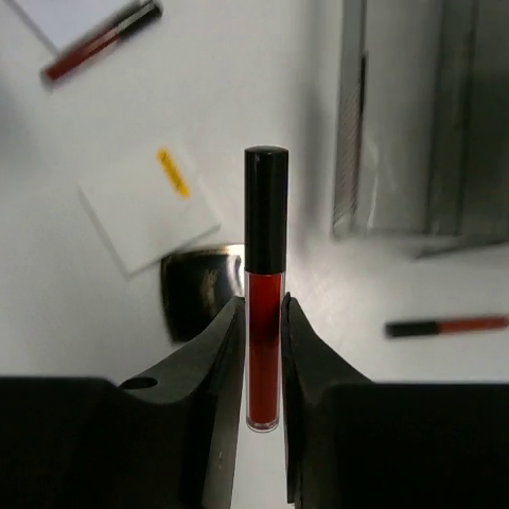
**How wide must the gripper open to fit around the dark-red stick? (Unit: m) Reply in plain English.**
0.012 m

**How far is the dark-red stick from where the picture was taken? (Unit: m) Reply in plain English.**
The depth is 0.124 m.

